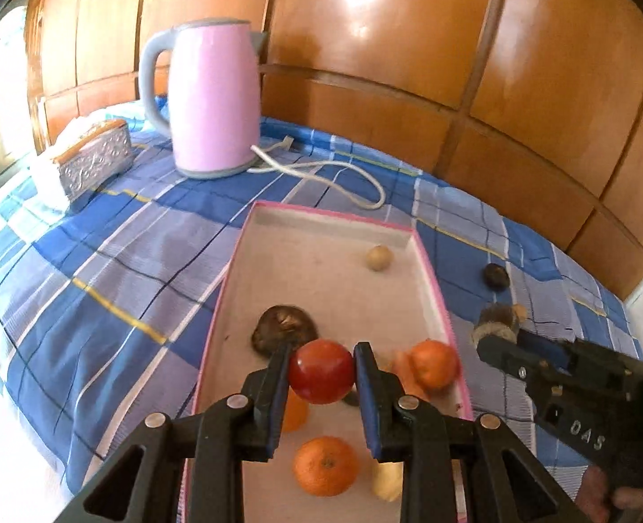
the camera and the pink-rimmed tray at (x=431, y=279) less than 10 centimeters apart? No.
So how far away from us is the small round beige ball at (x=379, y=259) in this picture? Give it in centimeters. 28.1 centimeters.
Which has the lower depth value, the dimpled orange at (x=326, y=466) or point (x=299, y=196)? The dimpled orange at (x=326, y=466).
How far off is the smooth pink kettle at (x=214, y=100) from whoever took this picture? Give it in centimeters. 30.5 centimeters.
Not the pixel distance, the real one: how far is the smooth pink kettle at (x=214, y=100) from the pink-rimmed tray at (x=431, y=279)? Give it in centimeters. 34.8 centimeters.
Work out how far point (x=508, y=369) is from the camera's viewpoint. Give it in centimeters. 12.5 centimeters.
